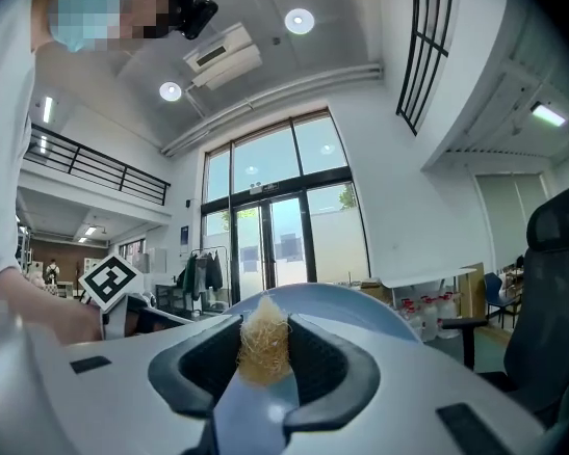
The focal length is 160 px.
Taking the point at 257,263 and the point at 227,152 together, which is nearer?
the point at 257,263

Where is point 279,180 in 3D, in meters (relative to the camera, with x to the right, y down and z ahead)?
(-0.098, -0.982, 3.188)

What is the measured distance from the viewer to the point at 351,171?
2745 mm

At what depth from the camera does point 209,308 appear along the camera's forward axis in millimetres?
3063

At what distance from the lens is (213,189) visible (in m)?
3.710

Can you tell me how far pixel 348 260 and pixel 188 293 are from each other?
10.436 feet

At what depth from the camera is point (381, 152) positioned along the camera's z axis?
2420 millimetres

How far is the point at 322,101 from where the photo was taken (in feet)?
9.853

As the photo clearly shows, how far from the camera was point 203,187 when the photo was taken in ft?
12.321

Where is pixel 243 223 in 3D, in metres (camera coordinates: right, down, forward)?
(-0.855, -0.082, 3.234)

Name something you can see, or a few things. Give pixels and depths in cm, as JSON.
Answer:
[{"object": "sponge", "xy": [265, 346], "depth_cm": 7.7}]

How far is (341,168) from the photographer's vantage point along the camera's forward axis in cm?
281.4

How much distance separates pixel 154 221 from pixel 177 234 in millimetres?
767

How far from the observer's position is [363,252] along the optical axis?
2.456 meters

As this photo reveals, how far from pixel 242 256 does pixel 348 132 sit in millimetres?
3219

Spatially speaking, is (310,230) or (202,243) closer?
(310,230)

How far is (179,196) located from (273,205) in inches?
104.32

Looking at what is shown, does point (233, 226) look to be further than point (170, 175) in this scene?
No
